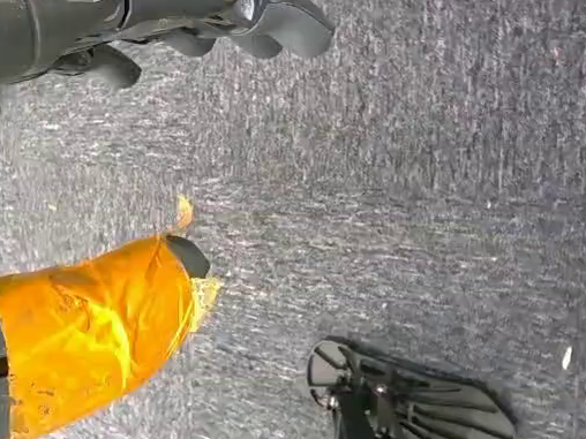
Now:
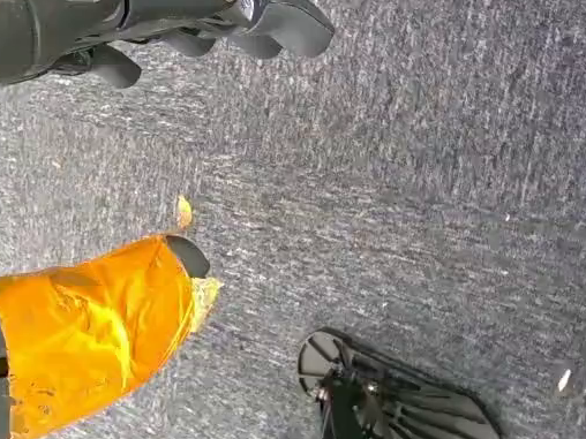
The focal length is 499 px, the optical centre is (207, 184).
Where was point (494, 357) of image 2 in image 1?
[496, 344]
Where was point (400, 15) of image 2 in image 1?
[361, 26]
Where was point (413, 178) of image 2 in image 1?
[394, 177]
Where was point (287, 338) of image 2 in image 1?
[294, 351]
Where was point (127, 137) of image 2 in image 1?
[118, 173]
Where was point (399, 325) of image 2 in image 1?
[401, 324]
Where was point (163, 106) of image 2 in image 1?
[149, 138]
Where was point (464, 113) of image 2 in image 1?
[433, 110]
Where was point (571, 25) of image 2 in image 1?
[519, 17]
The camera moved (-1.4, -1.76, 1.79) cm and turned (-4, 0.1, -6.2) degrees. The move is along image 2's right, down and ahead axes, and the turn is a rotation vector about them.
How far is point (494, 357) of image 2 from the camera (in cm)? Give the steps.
In image 1: (496, 344)
Lens distortion: small
With the camera's turn undone = (496, 344) rotated by (4, -0.1, 6.2) degrees = (472, 336)
Parallax in x = 472 - 494 = -22 px
Pixels from centre = 472 - 207 = 265 px
Depth = (focal length * move right - pixels from centre * move ahead) / parallax = (499 * (-1.4) - 265 * 1.79) / (-22) = (-698.6 - 474.35) / (-22) = -1172.95 / (-22) = 53.3 cm
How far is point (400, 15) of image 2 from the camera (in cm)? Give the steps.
In image 1: (361, 26)
Lens distortion: small
With the camera's turn undone = (361, 26) rotated by (4, -0.1, 6.2) degrees = (382, 5)
Parallax in x = 382 - 400 = -18 px
Pixels from centre = 382 - 207 = 175 px
Depth = (focal length * move right - pixels from centre * move ahead) / parallax = (499 * (-1.4) - 175 * 1.79) / (-18) = (-698.6 - 313.25) / (-18) = -1011.85 / (-18) = 56.2 cm
